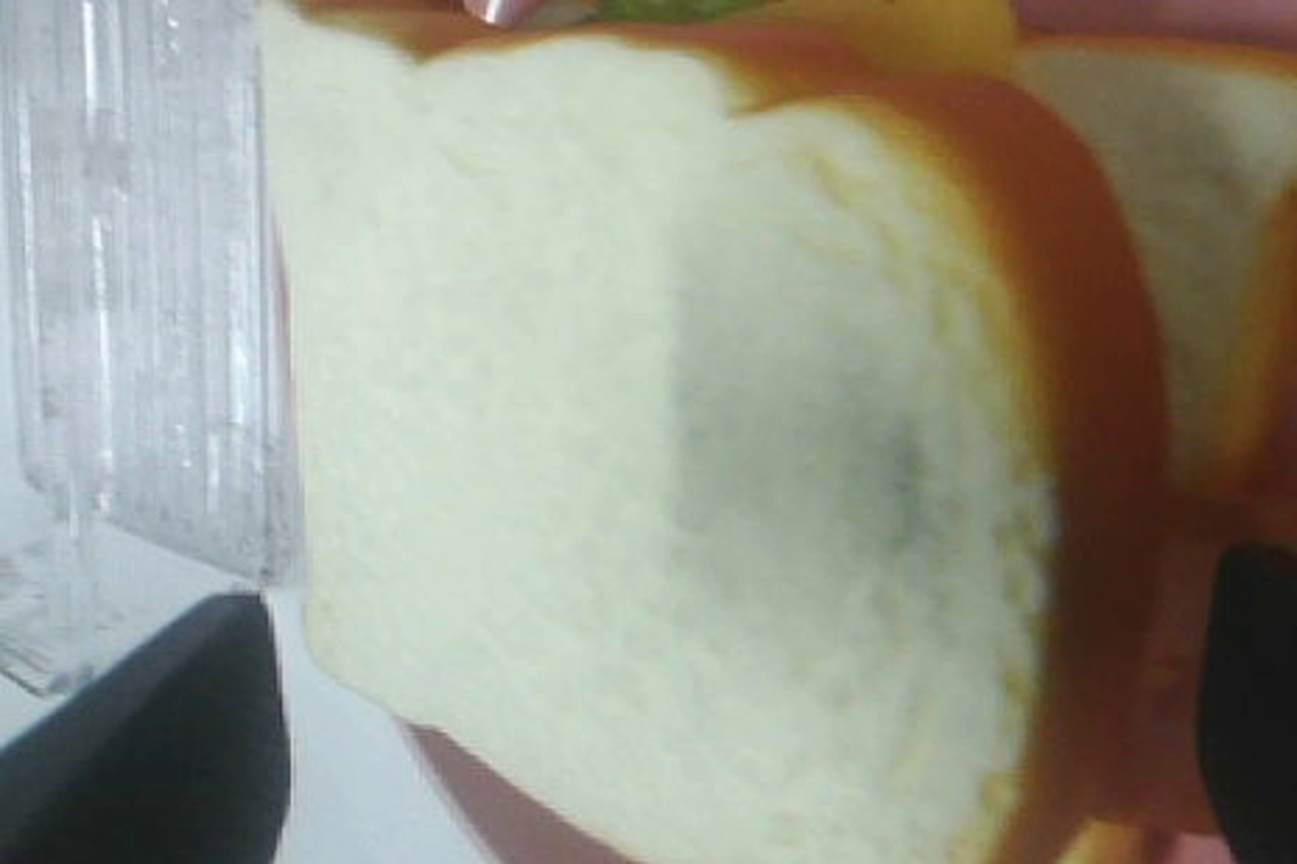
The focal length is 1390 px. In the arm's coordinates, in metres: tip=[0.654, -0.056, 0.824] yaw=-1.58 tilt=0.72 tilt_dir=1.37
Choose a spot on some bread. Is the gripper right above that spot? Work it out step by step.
Bread: at (730, 364)
Going straight down, the gripper lands at: (888, 571)
Gap right in the image ~ -0.021 m
Gap up in the image ~ 0.018 m
Image right, in the arm's axes = (cos(yaw), sin(yaw)) = (cos(-1.58), sin(-1.58)) = (-0.009, -1.000)
Image up, in the arm's axes = (-sin(yaw), cos(yaw)) = (1.000, -0.009)
Move = gap right * image right + gap up * image up = -0.021 * (-0.009, -1.000) + 0.018 * (1.000, -0.009) = (0.018, 0.021) m
Target = tip + move = (0.654, -0.056) + (0.018, 0.021) = (0.672, -0.035) m
Length of the move = sqrt(0.018**2 + 0.021**2) = 0.028 m
Lined up (within 0.02 m)? 0.028 >= 0.02, so no
